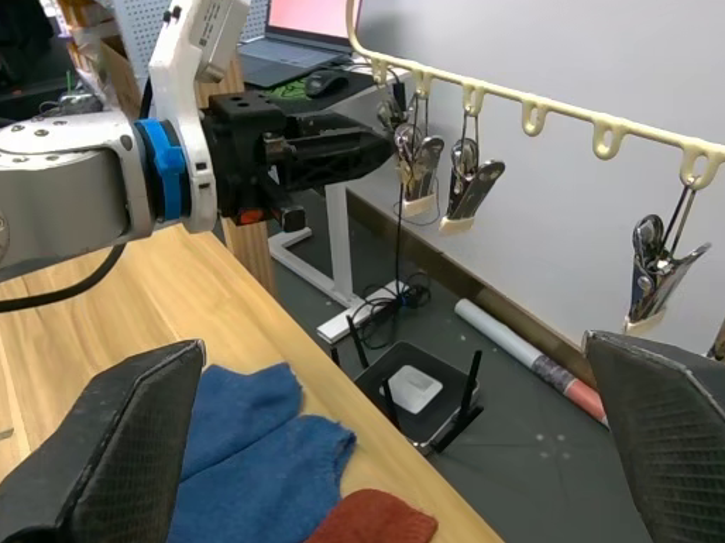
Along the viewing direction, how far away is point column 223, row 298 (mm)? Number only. 554
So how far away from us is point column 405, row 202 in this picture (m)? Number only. 0.33
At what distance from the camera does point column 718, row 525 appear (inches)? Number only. 3
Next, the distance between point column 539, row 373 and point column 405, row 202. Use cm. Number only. 104
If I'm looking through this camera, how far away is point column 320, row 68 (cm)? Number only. 118
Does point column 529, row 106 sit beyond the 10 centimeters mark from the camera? Yes.
